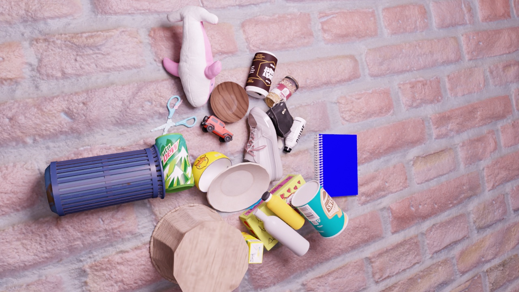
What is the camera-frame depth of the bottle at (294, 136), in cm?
117.7
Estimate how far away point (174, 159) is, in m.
0.939
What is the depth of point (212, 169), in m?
0.999
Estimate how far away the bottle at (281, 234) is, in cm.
105.8
